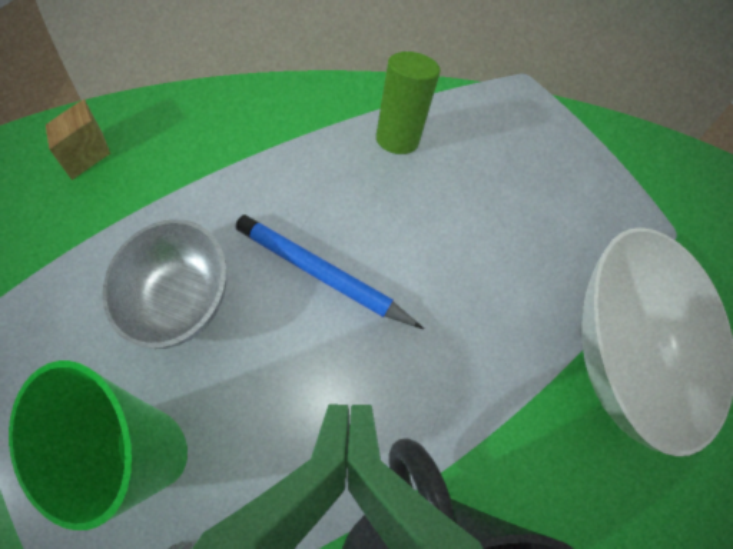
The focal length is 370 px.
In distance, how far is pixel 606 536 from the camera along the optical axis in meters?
0.174

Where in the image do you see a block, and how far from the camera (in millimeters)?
(76, 139), 231 millimeters

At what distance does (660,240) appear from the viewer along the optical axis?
0.728 ft

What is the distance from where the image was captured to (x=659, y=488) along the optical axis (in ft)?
0.619

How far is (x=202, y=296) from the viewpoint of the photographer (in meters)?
0.220

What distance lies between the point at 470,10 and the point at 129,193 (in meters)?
0.596

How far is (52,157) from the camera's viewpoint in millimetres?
265

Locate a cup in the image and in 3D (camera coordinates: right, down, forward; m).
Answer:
[89,446], at (-0.152, 0.095, 0.146)

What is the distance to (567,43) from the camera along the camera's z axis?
21.59 inches

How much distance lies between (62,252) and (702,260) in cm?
62.6

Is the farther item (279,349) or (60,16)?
(60,16)

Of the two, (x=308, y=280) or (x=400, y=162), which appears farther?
(x=400, y=162)

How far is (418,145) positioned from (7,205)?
16.06 inches

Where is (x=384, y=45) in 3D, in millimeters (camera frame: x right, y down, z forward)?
(32, -413, 572)

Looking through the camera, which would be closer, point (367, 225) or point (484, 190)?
point (367, 225)

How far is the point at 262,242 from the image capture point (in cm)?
23.5

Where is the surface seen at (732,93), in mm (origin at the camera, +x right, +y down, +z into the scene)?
(1014, -502, 562)

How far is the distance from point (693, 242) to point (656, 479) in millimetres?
269

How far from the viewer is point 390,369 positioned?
0.217 m

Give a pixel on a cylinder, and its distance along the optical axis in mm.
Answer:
(405, 100), 240 mm

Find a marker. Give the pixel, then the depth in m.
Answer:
(324, 270), 0.227 m

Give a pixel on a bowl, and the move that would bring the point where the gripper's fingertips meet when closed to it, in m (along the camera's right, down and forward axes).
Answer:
[165,285], offset (-0.129, -0.041, 0.104)
